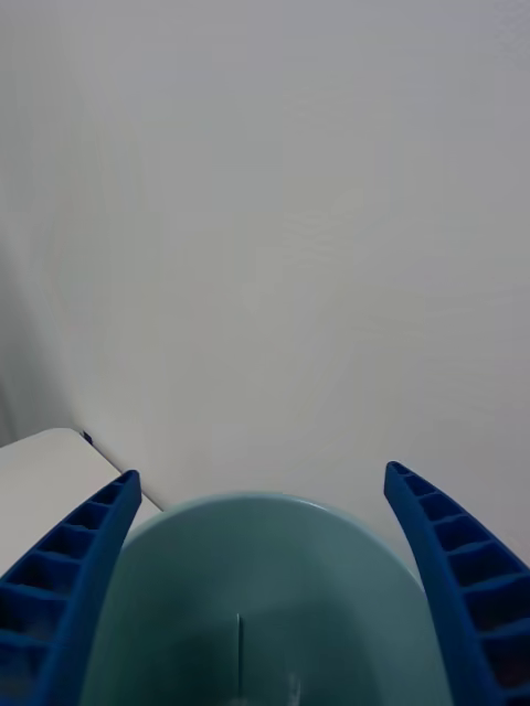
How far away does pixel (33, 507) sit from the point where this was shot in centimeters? About 52.3 cm.
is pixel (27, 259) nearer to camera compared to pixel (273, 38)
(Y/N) N.
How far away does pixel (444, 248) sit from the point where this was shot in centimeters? About 21.3 cm.
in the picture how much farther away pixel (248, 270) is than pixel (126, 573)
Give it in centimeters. About 9.5 cm.
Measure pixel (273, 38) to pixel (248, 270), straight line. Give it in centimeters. About 13.8 cm.
